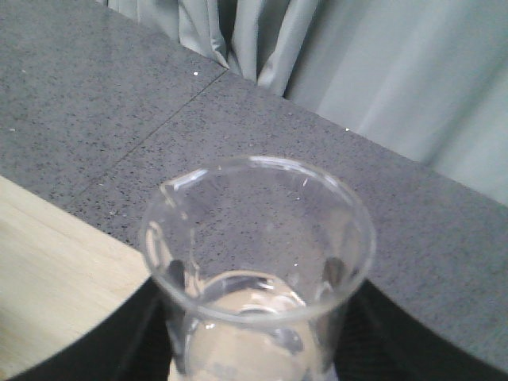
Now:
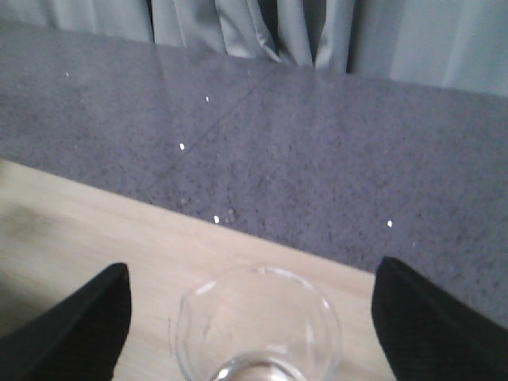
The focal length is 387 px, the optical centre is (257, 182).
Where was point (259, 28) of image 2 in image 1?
[213, 35]
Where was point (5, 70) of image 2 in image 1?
out of view
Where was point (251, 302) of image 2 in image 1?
hidden
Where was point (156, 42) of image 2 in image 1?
[109, 7]
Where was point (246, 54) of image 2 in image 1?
[198, 49]
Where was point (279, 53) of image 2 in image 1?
[228, 59]
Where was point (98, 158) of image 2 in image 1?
[34, 148]
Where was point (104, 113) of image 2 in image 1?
[45, 91]
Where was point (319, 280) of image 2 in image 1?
hidden
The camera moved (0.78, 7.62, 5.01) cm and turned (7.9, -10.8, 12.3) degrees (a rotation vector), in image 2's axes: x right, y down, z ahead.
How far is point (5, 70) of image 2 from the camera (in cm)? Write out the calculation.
Match in image 1: out of view, so can't triangulate
Estimated depth ≈ 49.9 cm
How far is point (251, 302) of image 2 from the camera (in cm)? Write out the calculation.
Match in image 1: hidden, so can't triangulate
Estimated depth ≈ 19.2 cm
